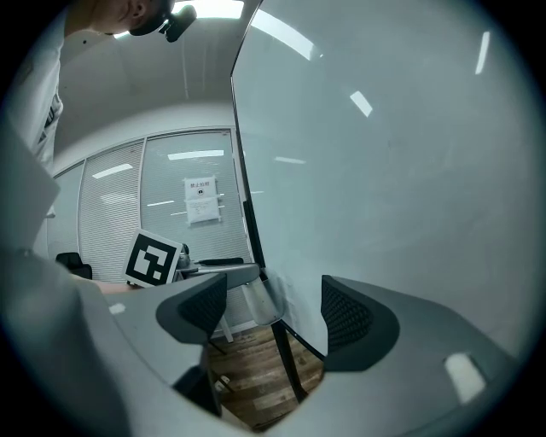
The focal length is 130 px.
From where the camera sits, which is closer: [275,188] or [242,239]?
[275,188]

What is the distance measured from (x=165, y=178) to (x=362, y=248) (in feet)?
5.21

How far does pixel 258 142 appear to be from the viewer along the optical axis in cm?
23.0

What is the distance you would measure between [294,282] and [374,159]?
0.647 feet

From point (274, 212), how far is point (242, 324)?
1557mm

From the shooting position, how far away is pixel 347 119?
0.08 metres

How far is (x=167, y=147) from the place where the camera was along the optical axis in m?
1.10

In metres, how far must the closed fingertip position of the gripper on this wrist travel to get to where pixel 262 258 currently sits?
0.20

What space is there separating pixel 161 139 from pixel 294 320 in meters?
1.92

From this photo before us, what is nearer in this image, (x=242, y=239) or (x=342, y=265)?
(x=342, y=265)

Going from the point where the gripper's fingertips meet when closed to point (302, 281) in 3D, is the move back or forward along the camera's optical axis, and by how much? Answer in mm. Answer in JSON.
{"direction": "forward", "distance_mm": 70}

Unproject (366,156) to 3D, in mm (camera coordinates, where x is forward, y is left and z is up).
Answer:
(79, -70, 44)

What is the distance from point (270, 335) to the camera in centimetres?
102.1

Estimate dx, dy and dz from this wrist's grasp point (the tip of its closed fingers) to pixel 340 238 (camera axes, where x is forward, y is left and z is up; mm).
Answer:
(7, -71, 32)

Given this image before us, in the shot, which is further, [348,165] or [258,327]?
[258,327]

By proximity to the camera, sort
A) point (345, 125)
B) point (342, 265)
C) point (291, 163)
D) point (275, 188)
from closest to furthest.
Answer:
point (345, 125) → point (342, 265) → point (291, 163) → point (275, 188)

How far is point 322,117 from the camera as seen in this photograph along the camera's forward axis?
0.10 meters

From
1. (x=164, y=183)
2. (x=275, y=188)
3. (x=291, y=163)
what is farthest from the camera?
(x=164, y=183)

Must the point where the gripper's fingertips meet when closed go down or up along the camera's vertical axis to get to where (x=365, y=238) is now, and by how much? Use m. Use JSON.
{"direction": "up", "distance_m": 0.035}

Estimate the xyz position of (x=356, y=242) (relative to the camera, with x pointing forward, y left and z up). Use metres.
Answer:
(0.099, -0.071, -0.023)

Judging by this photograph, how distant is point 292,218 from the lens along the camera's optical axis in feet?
0.59

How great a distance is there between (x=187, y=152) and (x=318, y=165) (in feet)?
5.21

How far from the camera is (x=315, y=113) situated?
10.9cm

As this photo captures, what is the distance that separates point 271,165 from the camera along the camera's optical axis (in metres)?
0.20

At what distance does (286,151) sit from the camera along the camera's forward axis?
6.42 inches

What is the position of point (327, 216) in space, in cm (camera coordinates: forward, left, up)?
(12.4, -5.4, 0.0)

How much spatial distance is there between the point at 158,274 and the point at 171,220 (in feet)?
4.20
